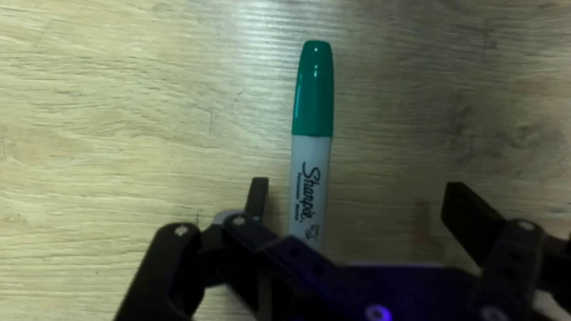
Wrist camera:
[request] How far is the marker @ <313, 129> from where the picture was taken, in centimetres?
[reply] Estimated at 16.8 cm.
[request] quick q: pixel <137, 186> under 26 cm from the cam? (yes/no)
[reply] Yes.
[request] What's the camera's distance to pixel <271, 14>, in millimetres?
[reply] Approximately 187 mm.
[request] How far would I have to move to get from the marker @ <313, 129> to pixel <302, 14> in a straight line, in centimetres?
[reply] My estimate is 7.0 cm.
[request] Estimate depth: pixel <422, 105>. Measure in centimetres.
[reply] Somewhere near 18.7 cm.
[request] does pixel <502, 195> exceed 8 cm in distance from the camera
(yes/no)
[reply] Yes.
